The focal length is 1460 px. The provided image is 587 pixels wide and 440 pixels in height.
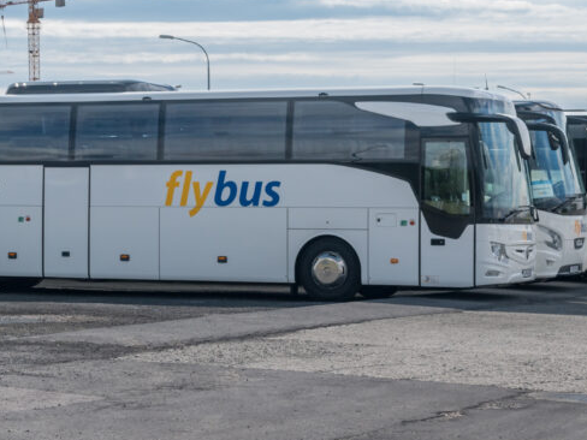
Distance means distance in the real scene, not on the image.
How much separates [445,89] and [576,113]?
23.9ft

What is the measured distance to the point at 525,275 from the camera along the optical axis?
21.4 metres

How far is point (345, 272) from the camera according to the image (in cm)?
2160

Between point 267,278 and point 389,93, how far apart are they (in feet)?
11.1

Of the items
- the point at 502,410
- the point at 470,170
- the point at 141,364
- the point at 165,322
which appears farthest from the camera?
the point at 470,170

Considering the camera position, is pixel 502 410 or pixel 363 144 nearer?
pixel 502 410

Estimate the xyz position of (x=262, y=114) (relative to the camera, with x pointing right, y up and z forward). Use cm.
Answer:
(-47, 160, 2209)

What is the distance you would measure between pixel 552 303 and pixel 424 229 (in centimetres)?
226

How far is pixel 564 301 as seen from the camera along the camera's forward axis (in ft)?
72.1

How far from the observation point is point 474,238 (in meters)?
20.9

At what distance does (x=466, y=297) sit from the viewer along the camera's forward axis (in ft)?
74.1

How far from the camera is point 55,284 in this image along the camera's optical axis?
26.9 metres

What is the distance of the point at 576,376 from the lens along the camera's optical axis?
506 inches

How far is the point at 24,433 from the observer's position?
32.9 ft

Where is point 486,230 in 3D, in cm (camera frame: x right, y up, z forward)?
(277, -15, 2086)

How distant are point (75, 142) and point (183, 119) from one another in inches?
75.7

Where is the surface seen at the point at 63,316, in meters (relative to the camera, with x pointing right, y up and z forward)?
(-2.99, -1.26, 19.01)

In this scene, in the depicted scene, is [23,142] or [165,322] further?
[23,142]

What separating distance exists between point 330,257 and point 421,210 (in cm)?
159

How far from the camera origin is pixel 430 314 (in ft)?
61.9

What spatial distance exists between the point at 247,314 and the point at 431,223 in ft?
12.2

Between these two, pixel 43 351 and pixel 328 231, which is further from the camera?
pixel 328 231

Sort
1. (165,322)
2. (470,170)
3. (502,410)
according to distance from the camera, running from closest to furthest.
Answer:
1. (502,410)
2. (165,322)
3. (470,170)
